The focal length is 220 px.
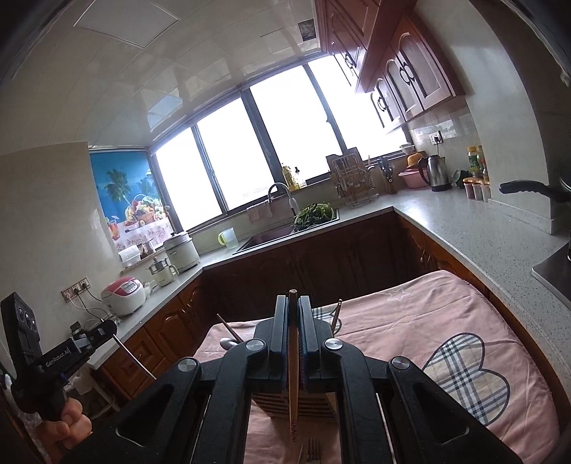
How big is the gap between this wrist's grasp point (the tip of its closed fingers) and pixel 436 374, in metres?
0.340

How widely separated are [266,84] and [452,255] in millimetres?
2170

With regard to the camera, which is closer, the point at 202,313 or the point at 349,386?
the point at 349,386

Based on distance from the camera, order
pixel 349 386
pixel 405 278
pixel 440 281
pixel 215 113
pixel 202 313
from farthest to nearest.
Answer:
pixel 215 113 > pixel 202 313 > pixel 405 278 > pixel 440 281 > pixel 349 386

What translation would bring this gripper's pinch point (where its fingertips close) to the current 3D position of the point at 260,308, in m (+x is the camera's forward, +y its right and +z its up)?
(1.496, -0.230, -0.453)

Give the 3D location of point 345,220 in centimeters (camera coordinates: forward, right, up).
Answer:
(131.8, 34.0, 15.2)

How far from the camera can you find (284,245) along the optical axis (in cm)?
142.2

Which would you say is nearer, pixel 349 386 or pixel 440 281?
pixel 349 386

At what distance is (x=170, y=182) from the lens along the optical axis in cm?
226.3

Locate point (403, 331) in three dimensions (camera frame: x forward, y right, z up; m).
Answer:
(0.405, 0.245, -0.188)

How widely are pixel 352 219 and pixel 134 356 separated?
1.475 metres

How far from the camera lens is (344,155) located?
1.583 meters

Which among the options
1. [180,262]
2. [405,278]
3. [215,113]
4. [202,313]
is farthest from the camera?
[215,113]

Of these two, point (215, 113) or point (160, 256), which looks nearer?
point (160, 256)

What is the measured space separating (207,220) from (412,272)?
2.021 metres

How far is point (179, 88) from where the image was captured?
1340 mm

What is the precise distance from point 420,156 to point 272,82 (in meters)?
1.548

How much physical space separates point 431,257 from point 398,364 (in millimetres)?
908

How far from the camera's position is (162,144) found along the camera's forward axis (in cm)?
207.6

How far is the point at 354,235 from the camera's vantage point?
1313 millimetres

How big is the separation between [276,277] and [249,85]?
1.849m

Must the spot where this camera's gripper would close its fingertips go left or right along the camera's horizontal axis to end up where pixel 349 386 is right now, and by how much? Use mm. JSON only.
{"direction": "right", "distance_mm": 17}

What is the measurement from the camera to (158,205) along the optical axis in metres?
2.170

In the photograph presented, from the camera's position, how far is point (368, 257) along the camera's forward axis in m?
1.342

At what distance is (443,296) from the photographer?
0.432 metres

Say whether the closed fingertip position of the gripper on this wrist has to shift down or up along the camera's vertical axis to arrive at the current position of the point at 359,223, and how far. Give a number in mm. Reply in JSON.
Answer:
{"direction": "up", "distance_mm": 165}

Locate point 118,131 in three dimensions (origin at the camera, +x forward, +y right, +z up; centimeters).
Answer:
(137.8, -161.5, 106.5)
